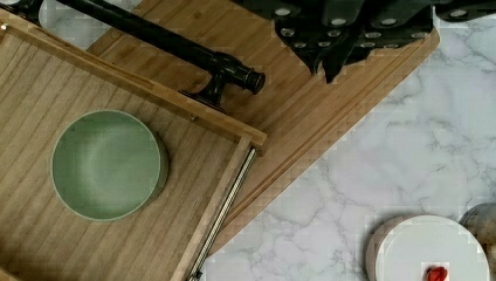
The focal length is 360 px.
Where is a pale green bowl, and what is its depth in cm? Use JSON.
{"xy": [107, 164], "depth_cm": 42.5}
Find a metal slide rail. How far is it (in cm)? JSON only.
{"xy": [226, 211], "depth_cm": 37.2}
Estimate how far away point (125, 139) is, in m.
0.429
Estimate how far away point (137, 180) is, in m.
0.423
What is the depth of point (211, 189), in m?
0.417
